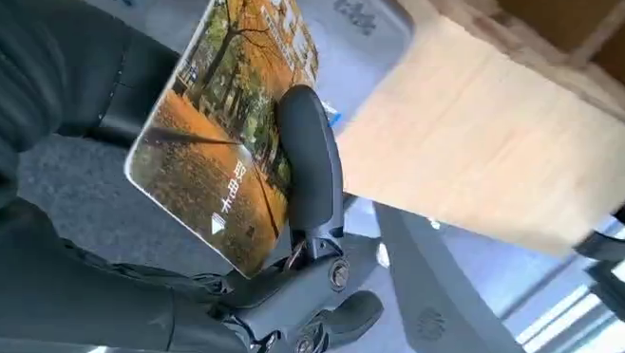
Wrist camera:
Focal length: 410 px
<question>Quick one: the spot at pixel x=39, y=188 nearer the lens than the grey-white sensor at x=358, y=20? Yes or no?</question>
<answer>no</answer>
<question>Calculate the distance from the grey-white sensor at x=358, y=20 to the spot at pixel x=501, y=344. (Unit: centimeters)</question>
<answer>123.1 cm</answer>
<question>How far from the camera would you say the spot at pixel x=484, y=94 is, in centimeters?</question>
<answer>27.9 cm</answer>
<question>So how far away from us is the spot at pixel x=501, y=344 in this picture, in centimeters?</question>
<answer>116.1 cm</answer>
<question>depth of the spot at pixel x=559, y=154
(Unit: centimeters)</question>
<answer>37.3 cm</answer>
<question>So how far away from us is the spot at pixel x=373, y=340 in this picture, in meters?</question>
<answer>2.657 m</answer>
